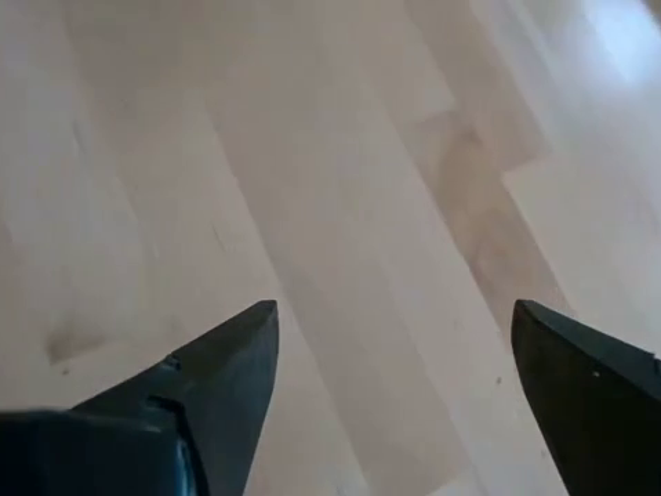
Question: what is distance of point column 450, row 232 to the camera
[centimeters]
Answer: 23.0

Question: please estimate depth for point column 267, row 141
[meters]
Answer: 0.226

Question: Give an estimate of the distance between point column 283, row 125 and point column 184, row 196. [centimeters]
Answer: 6.2

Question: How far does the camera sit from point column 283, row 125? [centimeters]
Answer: 23.1

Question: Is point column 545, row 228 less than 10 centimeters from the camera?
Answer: No

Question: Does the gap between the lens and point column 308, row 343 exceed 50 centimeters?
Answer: No

